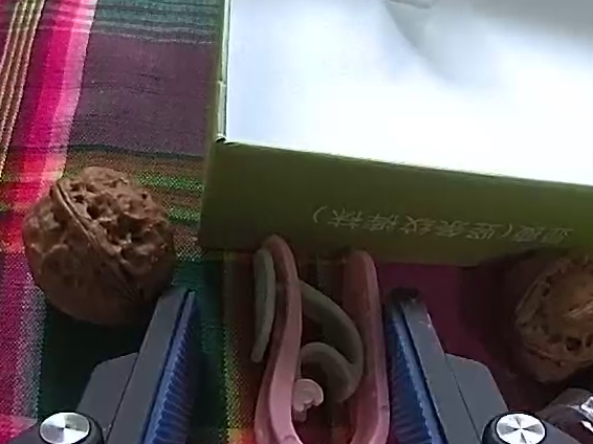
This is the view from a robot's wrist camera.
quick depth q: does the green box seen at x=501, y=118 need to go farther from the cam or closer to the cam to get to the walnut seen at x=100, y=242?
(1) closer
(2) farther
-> (1)
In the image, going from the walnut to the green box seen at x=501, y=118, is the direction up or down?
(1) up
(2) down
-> (1)
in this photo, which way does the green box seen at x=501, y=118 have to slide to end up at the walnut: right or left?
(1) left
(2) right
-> (1)
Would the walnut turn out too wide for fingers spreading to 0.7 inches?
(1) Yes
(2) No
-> (1)
